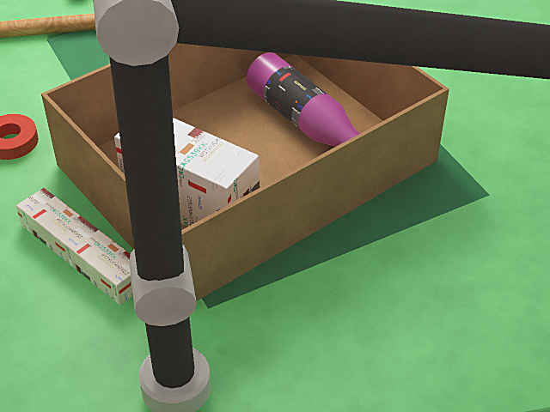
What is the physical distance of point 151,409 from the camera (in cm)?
98.1

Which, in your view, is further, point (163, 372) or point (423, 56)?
point (163, 372)

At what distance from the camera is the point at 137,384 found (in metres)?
1.010

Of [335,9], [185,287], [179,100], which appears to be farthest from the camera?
[179,100]

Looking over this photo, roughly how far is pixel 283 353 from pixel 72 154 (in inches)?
14.40

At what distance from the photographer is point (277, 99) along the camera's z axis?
127.7cm

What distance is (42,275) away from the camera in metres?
1.116

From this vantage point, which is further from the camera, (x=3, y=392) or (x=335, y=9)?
(x=3, y=392)

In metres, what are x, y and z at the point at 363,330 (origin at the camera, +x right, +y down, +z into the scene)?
(0.098, 0.138, 1.060)

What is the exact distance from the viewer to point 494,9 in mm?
1497

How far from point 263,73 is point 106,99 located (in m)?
0.217

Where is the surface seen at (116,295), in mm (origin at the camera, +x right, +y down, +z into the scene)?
(-179, 102, 1075)

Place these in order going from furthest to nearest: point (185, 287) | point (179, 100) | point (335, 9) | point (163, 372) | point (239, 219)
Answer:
point (179, 100), point (239, 219), point (163, 372), point (185, 287), point (335, 9)

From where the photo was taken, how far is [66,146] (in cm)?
117.4

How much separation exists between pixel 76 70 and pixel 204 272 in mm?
472

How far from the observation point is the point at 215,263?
42.01 inches

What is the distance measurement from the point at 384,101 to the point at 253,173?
262 mm

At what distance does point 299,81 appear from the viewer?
126.8 cm

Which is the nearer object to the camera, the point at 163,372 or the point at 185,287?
the point at 185,287

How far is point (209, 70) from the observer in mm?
1318

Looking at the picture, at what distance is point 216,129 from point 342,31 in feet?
2.032

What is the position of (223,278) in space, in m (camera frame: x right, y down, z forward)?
(-0.060, 0.084, 1.095)

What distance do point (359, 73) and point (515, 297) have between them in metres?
0.388
